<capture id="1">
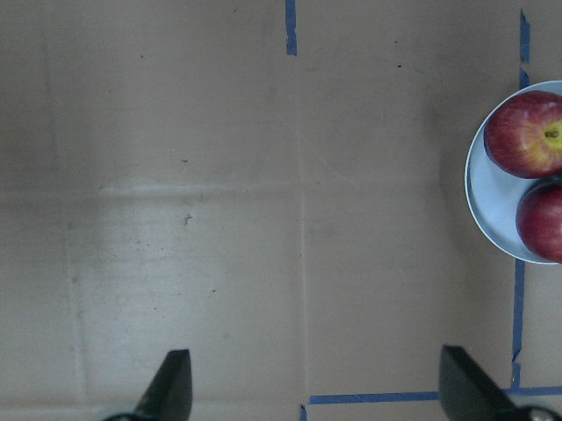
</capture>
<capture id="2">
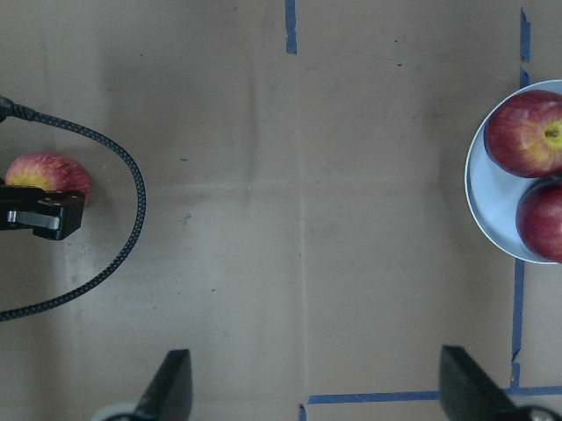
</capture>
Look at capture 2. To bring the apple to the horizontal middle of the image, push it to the left.
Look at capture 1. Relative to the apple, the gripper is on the left.
